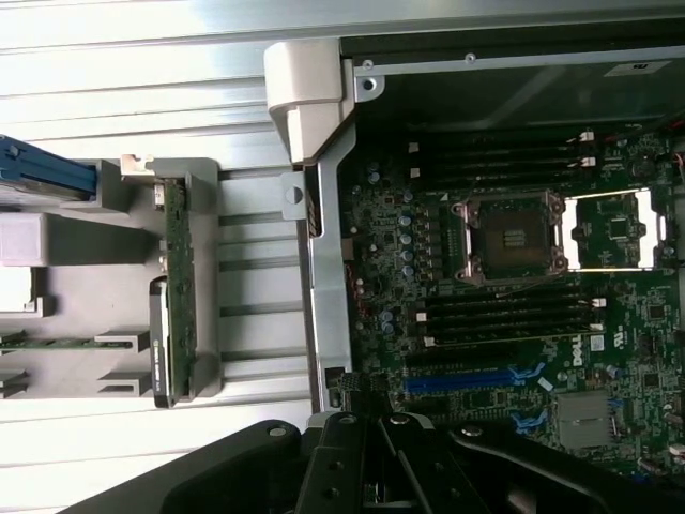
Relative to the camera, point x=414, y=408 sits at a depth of 354 millimeters.
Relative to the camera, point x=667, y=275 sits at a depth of 359 millimeters.
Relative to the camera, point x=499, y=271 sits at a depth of 352 millimeters.
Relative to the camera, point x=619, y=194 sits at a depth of 354 millimeters.
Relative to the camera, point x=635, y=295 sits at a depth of 358 millimeters.
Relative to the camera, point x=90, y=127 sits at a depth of 365 millimeters.
